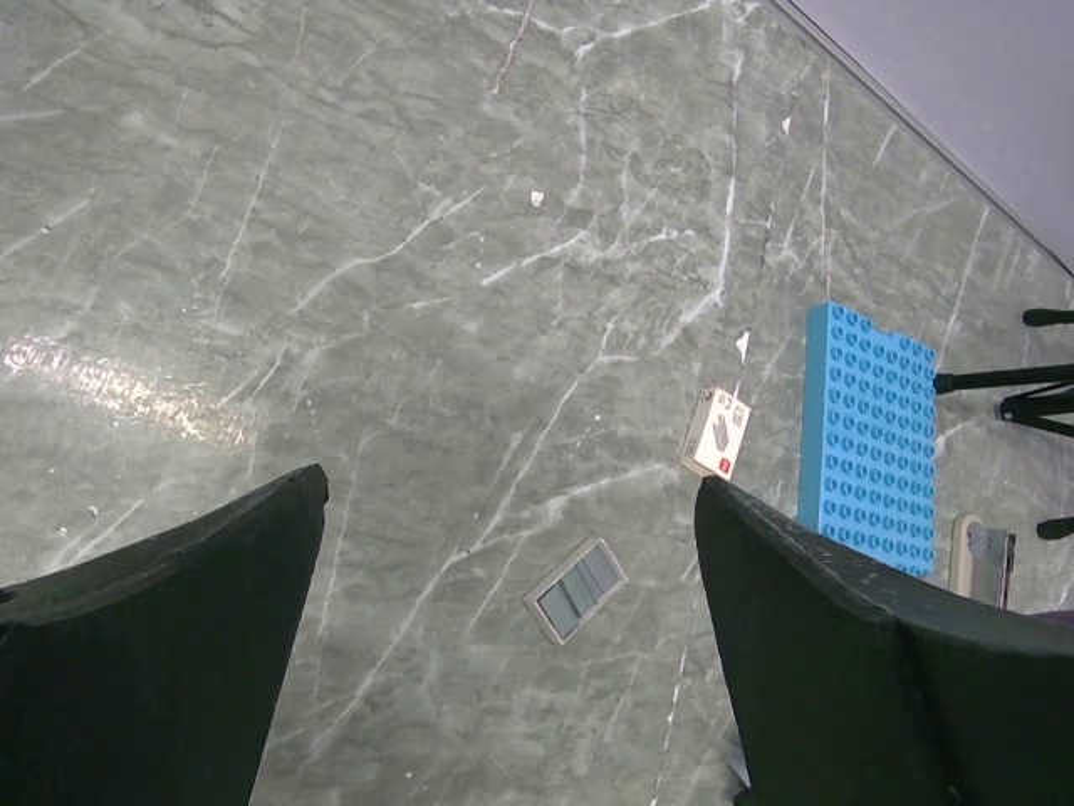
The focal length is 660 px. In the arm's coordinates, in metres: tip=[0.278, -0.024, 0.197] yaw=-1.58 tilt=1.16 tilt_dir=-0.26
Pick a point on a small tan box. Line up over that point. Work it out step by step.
Small tan box: pixel (720, 430)
Where the gripper would land: (328, 516)
Error right in the image: about 0.231 m
Error up in the image: about 0.059 m
Image right, in the arm's axes = (cos(yaw), sin(yaw)) = (cos(-1.58), sin(-1.58)) = (-0.009, -1.000)
Image up, in the arm's axes = (-sin(yaw), cos(yaw)) = (1.000, -0.009)
Move = error right * image right + error up * image up = 0.231 * (-0.009, -1.000) + 0.059 * (1.000, -0.009) = (0.057, -0.232) m
Goal = tip + move = (0.278, -0.024) + (0.057, -0.232) = (0.335, -0.256) m
Length of the move = sqrt(0.057^2 + (-0.232)^2) = 0.239 m
Already lined up (within 0.02 m)? 0.239 >= 0.02, so no
